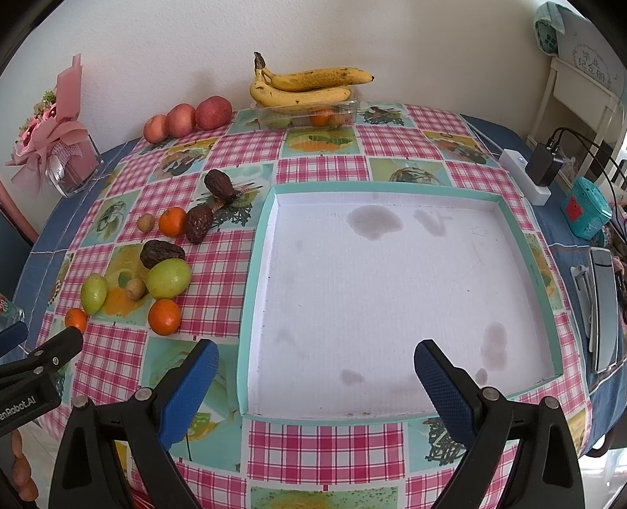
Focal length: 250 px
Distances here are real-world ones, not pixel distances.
How far are the spot at 317,296 and the spot at 507,359 from each other? -> about 19.8cm
Am I right that the spot at 507,359 is closer to the camera than the spot at 132,156, or not? -> yes
Give me the range from the camera to the spot at 288,271. -> about 23.7cm
need distance the spot at 299,461 to the spot at 346,143 -> about 39.6cm
Compare the depth of the spot at 299,461 and the spot at 317,296; which is closer to the camera? -> the spot at 299,461
Give me the range from the camera to the spot at 346,143. -> about 35.5cm
